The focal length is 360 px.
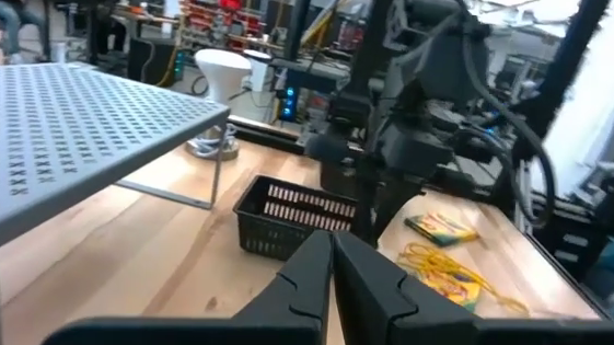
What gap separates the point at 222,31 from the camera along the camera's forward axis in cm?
382.7

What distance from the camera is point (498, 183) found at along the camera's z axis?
749mm

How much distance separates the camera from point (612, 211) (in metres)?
0.742

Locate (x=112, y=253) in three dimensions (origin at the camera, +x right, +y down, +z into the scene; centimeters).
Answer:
(-19.0, 7.9, 33.8)

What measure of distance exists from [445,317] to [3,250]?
39.0 centimetres

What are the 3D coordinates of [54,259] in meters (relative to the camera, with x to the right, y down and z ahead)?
(-0.231, 0.079, 0.314)

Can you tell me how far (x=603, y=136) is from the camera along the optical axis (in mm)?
3247

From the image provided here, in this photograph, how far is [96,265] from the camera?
32.0cm

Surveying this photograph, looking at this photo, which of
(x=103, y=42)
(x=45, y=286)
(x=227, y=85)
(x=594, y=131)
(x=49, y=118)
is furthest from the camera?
(x=103, y=42)

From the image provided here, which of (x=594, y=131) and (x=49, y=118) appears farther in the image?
(x=594, y=131)

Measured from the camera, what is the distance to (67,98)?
1.027 feet

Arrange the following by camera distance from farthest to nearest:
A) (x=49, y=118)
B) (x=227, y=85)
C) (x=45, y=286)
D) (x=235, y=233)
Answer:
(x=227, y=85), (x=235, y=233), (x=45, y=286), (x=49, y=118)

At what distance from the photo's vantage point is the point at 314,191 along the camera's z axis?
0.465 metres

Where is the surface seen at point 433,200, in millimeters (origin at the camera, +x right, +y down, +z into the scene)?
(246, 56, 692)

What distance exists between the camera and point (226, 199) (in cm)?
49.7

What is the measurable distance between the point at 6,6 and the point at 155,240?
5204 millimetres

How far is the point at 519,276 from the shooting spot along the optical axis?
486mm

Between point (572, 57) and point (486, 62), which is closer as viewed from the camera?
point (486, 62)

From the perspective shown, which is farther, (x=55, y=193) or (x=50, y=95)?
(x=50, y=95)

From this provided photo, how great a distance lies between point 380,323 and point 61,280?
0.323 meters

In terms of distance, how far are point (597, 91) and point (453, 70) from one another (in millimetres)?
4011

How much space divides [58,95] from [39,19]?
4.984 m

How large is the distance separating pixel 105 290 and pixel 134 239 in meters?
0.079
